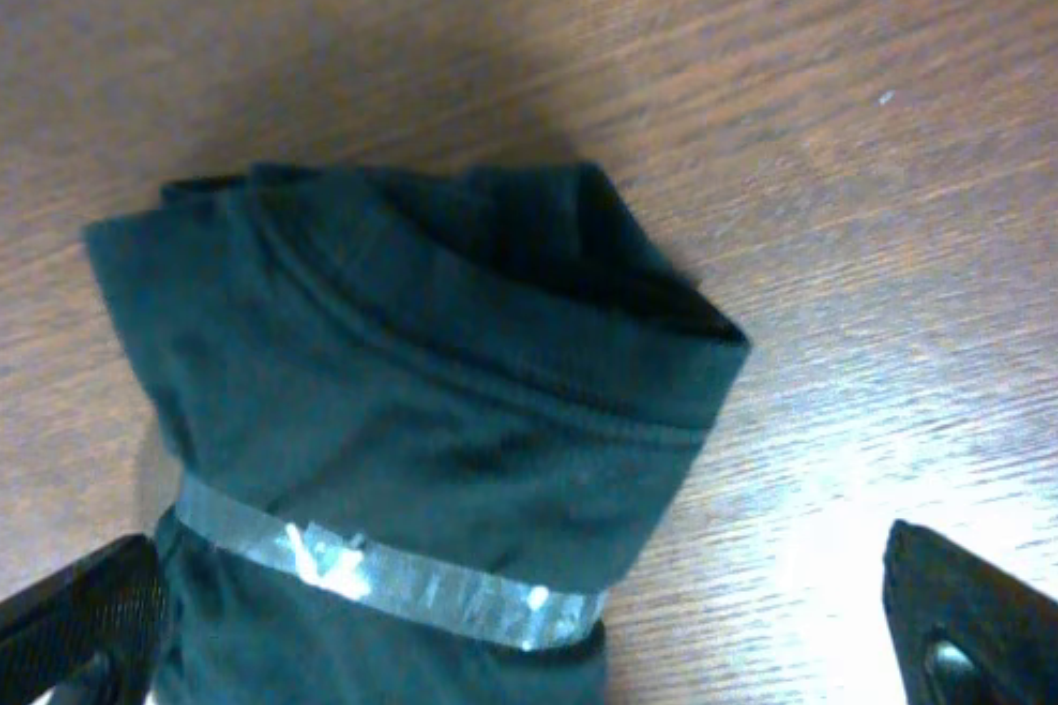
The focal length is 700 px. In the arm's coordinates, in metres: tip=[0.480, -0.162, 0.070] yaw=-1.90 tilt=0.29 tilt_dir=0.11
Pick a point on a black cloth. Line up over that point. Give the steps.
Black cloth: at (437, 363)
Spot straight below the gripper: (523, 459)
Error right in the image ≈ -0.017 m
Error up in the image ≈ 0.019 m
Image right, in the arm's axes = (cos(yaw), sin(yaw)) = (cos(-1.90), sin(-1.90)) = (-0.323, -0.946)
Image up, in the arm's axes = (-sin(yaw), cos(yaw)) = (0.946, -0.323)
Move = error right × image right + error up × image up = -0.017 × (-0.323, -0.946) + 0.019 × (0.946, -0.323) = (0.023, 0.010) m
Goal = tip + move = (0.480, -0.162) + (0.023, 0.010) = (0.503, -0.152) m
Length of the move = √(0.023² + 0.010²) = 0.025 m
Lined up before moving (within 0.02 m)? 0.025 ≥ 0.02, so no
